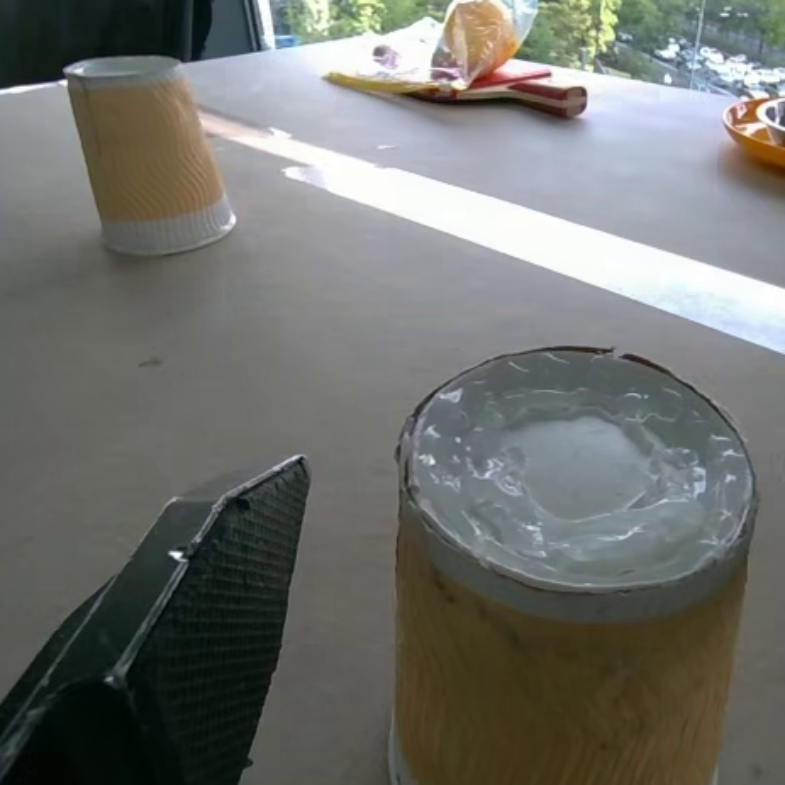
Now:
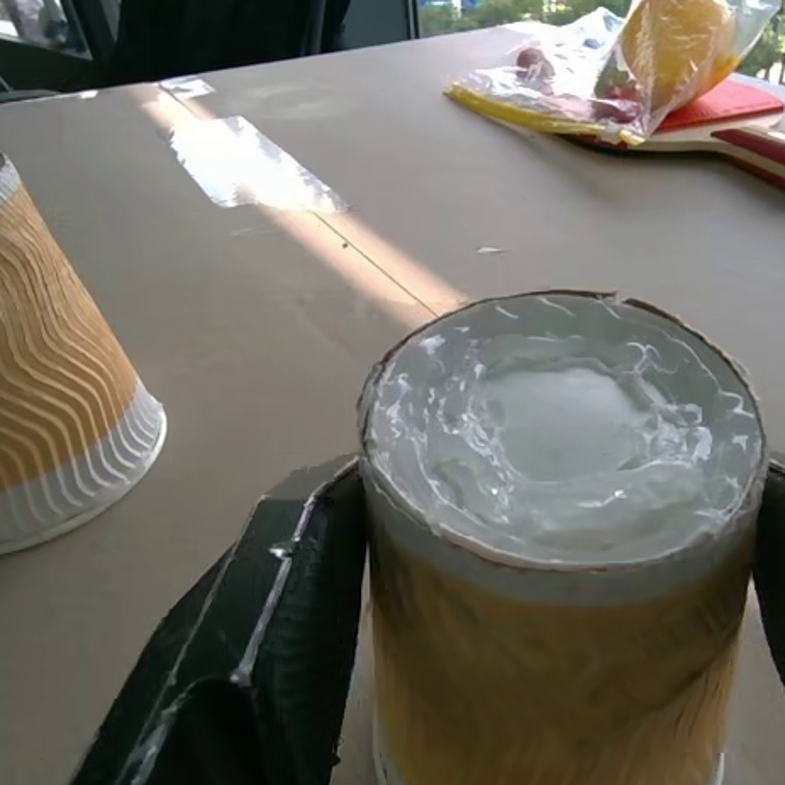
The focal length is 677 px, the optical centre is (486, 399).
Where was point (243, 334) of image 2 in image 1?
[244, 179]
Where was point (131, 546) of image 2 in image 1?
[228, 239]
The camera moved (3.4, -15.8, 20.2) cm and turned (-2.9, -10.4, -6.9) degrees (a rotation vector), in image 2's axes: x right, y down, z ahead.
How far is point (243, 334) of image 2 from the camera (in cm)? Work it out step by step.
In image 1: (244, 179)
Lens distortion: small
Without the rotation = (244, 179) rotated by (2.9, 10.4, 6.9) degrees = (401, 131)
Shift in y = 131 − 334 = -203 px
Pixels from centre = 131 − 399 = -268 px
Depth = (focal length × move down − pixels from centre × move ahead) ÷ shift = (677 × (-15.8) − (-268) × 20.2) ÷ (-203) = (-10696.6 − (-5413.6)) ÷ (-203) = -5283 ÷ (-203) = 26.0 cm
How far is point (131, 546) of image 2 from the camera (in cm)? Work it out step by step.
In image 1: (228, 239)
Lens distortion: small
Without the rotation = (228, 239) rotated by (2.9, 10.4, 6.9) degrees = (380, 189)
Shift in y = 189 − 546 = -357 px
Pixels from centre = 189 − 399 = -210 px
Depth = (focal length × move down − pixels from centre × move ahead) ÷ shift = (677 × (-15.8) − (-210) × 20.2) ÷ (-357) = (-10696.6 − (-4242)) ÷ (-357) = -6454.6 ÷ (-357) = 18.1 cm
